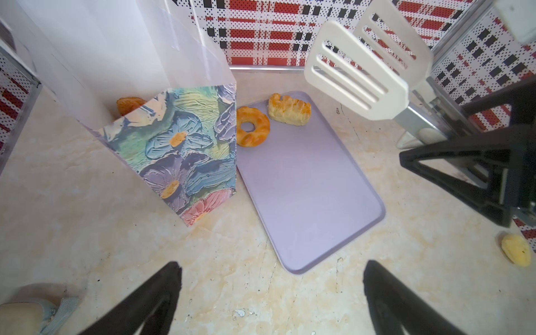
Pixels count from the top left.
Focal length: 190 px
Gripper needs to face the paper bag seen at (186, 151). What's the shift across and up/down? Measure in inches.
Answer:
Left: 3.7 inches, then up: 0.2 inches.
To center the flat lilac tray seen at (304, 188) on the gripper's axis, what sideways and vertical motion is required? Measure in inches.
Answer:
Right: 3.0 inches, then down: 5.7 inches.
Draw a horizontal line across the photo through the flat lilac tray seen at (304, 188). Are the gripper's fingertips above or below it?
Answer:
Below.
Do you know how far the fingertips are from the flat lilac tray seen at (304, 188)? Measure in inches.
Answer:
13.2 inches.
